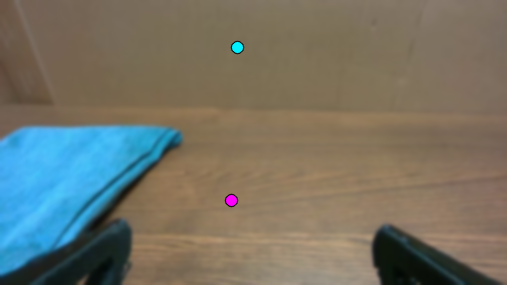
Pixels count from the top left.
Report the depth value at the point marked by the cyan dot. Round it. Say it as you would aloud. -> Fifty-six centimetres.
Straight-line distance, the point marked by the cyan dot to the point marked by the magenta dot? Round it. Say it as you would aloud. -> Thirty-five centimetres.
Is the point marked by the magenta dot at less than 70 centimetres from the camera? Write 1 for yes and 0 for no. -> 1
